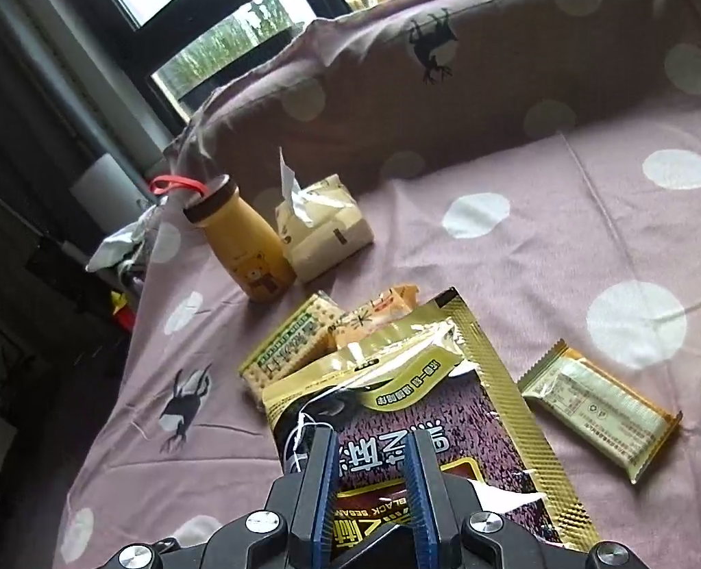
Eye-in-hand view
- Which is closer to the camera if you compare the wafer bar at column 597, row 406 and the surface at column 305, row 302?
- the wafer bar at column 597, row 406
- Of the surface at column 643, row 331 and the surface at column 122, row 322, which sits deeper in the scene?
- the surface at column 122, row 322
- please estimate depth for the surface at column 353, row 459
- 12.0 centimeters
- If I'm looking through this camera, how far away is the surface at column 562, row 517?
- 9.7 centimeters
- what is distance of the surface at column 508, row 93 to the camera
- 46.1 centimeters
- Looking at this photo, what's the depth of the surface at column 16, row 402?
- 165.2 centimeters
